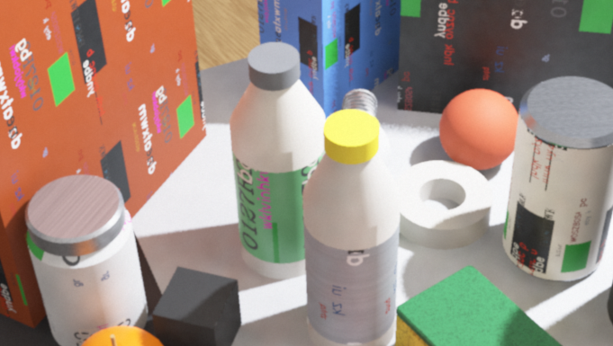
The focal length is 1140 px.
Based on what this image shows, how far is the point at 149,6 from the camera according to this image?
2.387ft

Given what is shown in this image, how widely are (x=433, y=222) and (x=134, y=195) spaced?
20.5cm

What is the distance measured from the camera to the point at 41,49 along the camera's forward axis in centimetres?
63.9

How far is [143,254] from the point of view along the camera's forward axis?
769 millimetres

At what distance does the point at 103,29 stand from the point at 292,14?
0.171m

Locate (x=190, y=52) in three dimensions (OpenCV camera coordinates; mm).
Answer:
(-81, -84, 793)

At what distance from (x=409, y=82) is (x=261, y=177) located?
205mm

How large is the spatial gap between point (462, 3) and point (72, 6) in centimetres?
28.2

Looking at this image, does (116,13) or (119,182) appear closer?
(116,13)

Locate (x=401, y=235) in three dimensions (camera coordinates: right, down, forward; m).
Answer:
(0.064, 0.042, 0.775)

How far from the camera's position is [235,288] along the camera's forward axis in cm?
69.2

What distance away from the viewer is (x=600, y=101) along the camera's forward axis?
0.683 metres

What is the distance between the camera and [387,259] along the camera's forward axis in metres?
0.649

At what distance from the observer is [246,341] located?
71.1 centimetres

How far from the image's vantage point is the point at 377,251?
638 millimetres

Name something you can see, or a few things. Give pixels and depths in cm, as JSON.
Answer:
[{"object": "bottle", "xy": [274, 160], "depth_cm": 67.7}, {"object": "block", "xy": [198, 315], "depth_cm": 67.3}, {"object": "ball", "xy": [479, 128], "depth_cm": 78.2}]
